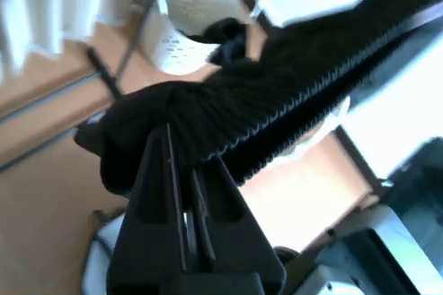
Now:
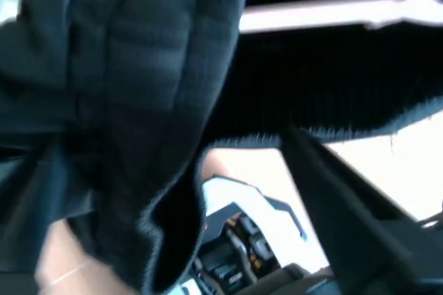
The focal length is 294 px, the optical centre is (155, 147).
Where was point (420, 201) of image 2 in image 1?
[314, 204]
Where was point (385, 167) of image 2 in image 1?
[287, 178]
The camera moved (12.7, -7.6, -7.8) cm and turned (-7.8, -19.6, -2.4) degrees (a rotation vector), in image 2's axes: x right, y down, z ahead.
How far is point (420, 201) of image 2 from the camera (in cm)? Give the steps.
In image 1: (314, 204)
Lens distortion: small
With the camera's turn undone = (314, 204) rotated by (7.8, 19.6, 2.4) degrees = (472, 185)
Disparity in x = 472 - 420 = 52 px
Pixels from centre = 472 - 155 = 317 px
Depth = (focal length * move right - pixels from centre * move ahead) / disparity = (294 * 12.7 - 317 * (-7.8)) / 52 = (3733.8 - (-2472.6)) / 52 = 6206.4 / 52 = 119.4 cm
